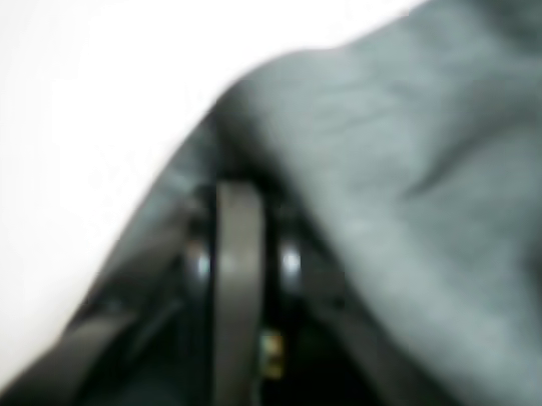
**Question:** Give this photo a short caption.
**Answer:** Blurry close-up of grey fabric-like material

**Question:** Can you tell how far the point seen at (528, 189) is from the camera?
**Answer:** Roughly 128 mm

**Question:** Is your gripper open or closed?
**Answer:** I can't tell for sure, because the view is too blurry and partly covered.

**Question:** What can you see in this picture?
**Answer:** A blurry close-up shows grey, fabric-like material draped around dark mechanical parts, with a plain white area at the upper left.

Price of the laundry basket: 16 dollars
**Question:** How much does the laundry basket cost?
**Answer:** 16 dollars

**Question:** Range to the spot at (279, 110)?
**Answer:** Roughly 123 mm

